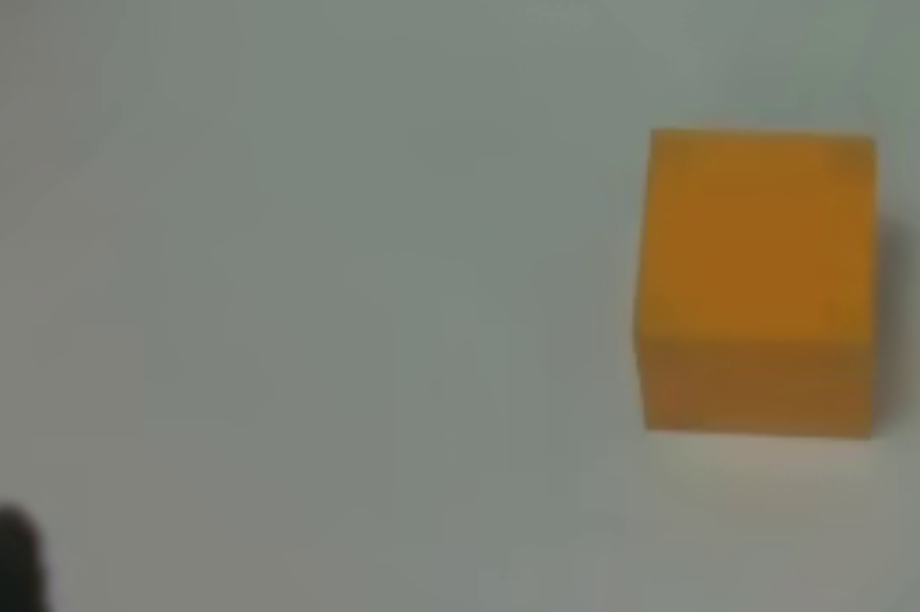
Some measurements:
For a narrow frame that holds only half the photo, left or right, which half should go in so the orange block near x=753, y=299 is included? right
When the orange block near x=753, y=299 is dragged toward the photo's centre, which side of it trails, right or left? right
